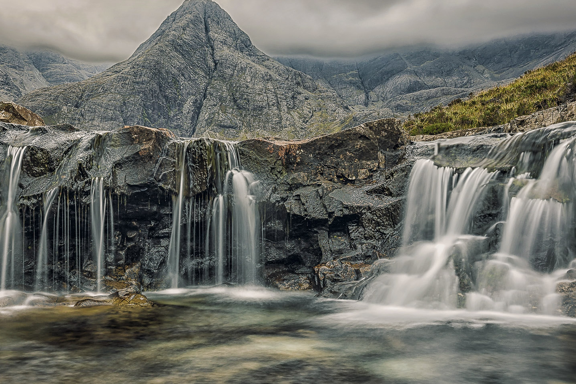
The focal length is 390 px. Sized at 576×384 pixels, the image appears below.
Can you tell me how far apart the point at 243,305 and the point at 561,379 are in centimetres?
704

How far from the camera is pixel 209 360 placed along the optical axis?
6.05 m

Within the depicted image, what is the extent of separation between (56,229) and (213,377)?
8.92 metres

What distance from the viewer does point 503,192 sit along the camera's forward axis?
431 inches

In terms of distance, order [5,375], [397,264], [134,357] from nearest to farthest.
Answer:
1. [5,375]
2. [134,357]
3. [397,264]

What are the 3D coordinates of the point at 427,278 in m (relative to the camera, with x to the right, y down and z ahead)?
(3.59, 2.27, 10.20)

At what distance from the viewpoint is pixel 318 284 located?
463 inches

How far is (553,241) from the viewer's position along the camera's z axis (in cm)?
975

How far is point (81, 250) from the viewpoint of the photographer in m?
11.9

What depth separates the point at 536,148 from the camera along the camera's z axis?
11084 millimetres

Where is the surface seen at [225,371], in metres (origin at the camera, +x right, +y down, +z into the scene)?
(-0.93, 2.64, 5.55)

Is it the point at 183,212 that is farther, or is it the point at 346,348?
the point at 183,212

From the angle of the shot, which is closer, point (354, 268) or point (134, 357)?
point (134, 357)

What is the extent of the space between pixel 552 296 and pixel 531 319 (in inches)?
33.9

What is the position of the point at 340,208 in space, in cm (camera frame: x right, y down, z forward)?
(162, 56, 1236)

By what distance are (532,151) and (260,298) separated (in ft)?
28.1

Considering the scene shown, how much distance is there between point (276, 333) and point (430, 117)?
833 inches

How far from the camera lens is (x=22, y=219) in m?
11.4

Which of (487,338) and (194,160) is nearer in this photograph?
(487,338)

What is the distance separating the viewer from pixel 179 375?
5.37m

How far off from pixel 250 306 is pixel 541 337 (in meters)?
6.39

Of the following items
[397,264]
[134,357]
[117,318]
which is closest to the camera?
[134,357]

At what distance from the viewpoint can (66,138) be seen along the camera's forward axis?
12.4 meters
